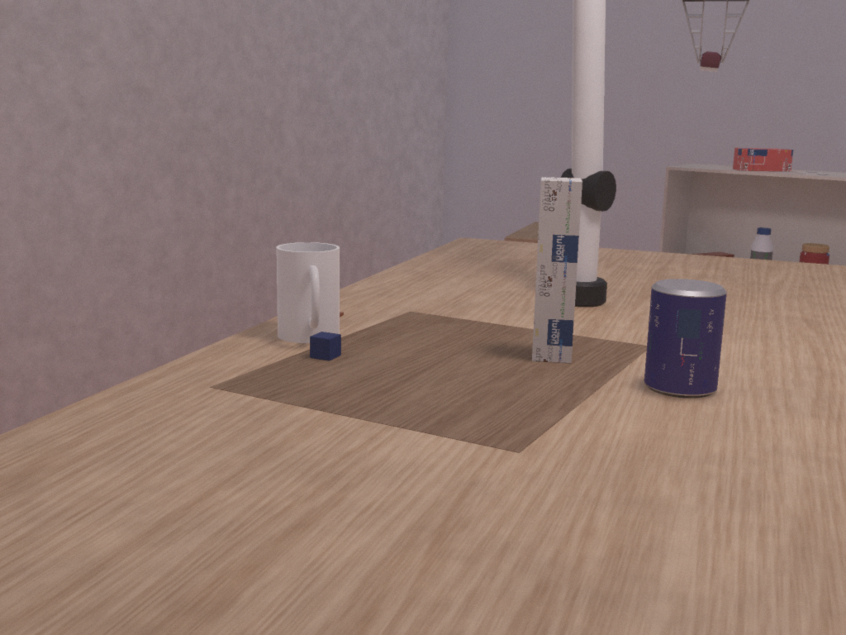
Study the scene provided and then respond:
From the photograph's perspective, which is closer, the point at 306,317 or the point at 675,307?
the point at 675,307

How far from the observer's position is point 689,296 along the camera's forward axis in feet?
3.003

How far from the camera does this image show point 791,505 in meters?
0.694

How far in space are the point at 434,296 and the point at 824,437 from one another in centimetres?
67.3

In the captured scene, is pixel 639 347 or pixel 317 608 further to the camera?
pixel 639 347

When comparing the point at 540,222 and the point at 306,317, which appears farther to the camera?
the point at 306,317

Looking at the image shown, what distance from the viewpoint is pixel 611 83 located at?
4457 mm

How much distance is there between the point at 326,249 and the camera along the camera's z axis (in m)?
1.160

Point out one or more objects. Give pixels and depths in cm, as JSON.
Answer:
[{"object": "can", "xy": [685, 337], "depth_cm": 92.5}, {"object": "box", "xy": [556, 269], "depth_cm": 103.3}]

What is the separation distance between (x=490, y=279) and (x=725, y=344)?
473mm

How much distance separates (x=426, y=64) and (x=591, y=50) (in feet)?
12.084

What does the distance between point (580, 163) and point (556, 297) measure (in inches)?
13.56

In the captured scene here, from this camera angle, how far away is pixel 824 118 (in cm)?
394.1

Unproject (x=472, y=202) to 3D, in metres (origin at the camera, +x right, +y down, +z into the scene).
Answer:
(0.270, -0.622, 5.027)

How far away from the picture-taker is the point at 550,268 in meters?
1.034

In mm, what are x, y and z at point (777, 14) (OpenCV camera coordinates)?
(1513, -1291, 3975)

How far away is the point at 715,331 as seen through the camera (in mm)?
930

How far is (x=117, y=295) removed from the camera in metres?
3.467
